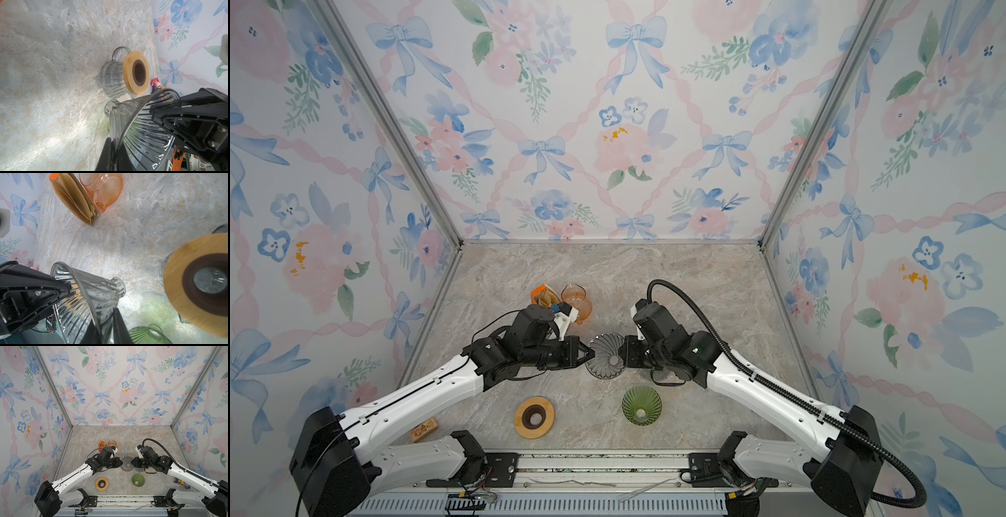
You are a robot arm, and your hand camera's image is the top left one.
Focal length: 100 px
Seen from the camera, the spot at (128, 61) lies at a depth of 0.209 m.
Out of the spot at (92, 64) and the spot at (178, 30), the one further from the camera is the spot at (178, 30).
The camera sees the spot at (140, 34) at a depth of 0.464 m.
